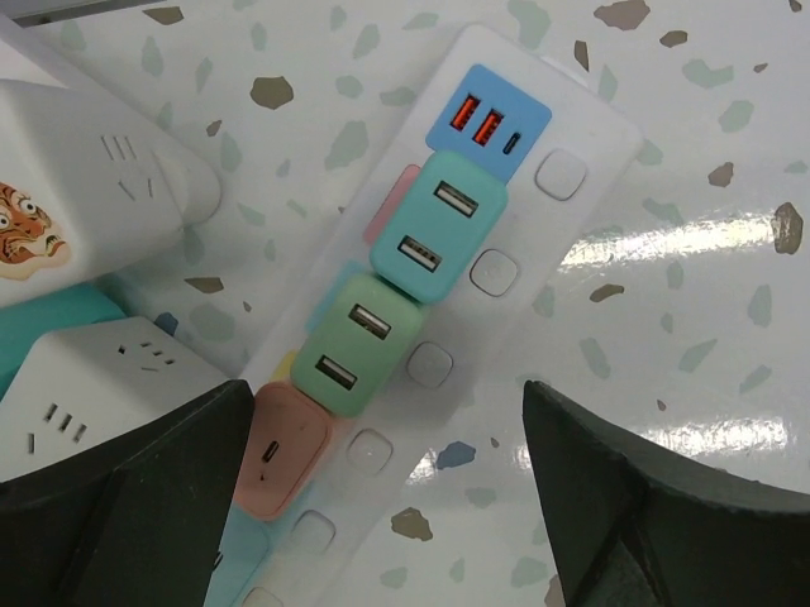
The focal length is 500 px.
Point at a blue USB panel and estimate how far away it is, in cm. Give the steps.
Pixel: (487, 124)
Edge pixels: (449, 101), (528, 152)
Size in pixels = √((528 - 449)² + (152 - 101)²) = 94 px
Real size ≈ 3.3 cm
Distance from the camera = focal length · real size / size in pixels = 500 · 3.3 / 94 = 17.6 cm
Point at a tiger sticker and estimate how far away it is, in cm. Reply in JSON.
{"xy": [25, 230], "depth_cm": 13.4}
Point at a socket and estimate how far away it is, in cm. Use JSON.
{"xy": [471, 326], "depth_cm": 18.5}
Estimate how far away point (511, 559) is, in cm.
22.2
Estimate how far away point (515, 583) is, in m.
0.22
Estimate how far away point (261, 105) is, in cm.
21.2
